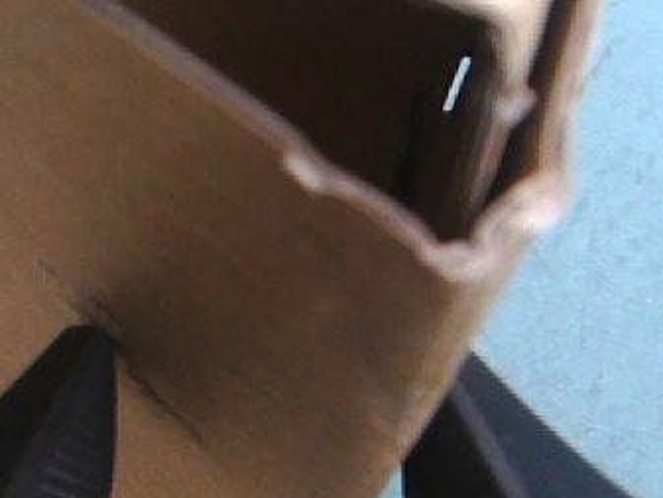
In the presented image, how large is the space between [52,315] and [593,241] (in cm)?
16.6

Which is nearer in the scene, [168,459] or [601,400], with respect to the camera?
[168,459]

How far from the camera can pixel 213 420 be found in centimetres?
12.5

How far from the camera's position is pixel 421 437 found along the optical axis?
0.370 feet

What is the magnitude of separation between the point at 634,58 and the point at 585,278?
6.7 cm

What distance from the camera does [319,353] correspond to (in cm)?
8.9

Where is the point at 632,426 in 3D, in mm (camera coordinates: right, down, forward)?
(73, 42, 253)

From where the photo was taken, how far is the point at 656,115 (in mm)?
276

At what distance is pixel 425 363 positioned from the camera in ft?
0.268

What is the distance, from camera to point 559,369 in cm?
25.5

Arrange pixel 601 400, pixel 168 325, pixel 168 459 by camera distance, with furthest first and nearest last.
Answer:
pixel 601 400, pixel 168 459, pixel 168 325

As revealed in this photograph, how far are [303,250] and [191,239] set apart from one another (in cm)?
1.6

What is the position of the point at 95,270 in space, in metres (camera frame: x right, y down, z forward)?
(-0.027, 0.003, 0.112)

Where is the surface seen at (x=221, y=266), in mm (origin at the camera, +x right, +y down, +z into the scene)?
(-10, 2, 89)

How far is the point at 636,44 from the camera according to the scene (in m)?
0.281

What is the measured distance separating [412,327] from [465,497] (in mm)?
28

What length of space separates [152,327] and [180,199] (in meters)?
0.032

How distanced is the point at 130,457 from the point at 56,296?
0.164 ft

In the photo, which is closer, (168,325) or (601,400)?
(168,325)

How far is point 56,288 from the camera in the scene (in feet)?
0.419

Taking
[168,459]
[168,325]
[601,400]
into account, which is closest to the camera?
[168,325]

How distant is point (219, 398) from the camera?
0.117 m
